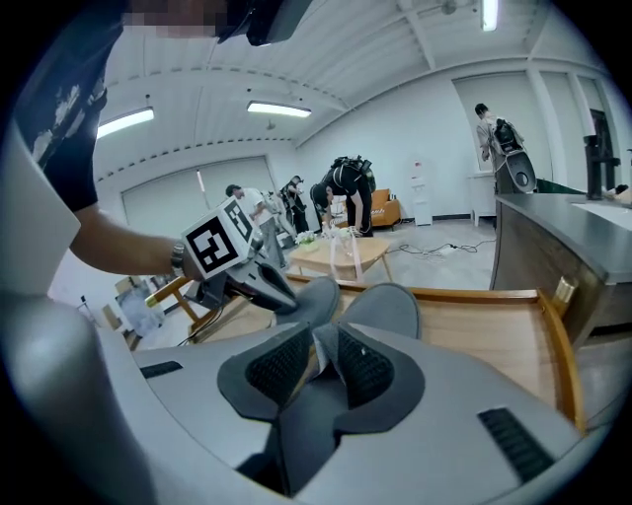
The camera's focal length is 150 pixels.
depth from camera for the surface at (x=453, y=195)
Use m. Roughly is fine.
2.04 metres
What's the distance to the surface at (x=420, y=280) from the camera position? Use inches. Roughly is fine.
46 inches
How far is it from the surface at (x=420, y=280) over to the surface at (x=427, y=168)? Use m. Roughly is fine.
2.23 metres
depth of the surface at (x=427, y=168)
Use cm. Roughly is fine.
215 centimetres
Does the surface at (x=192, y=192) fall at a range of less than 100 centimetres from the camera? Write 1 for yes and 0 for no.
0
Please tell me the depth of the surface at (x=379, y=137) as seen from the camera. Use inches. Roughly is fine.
95 inches
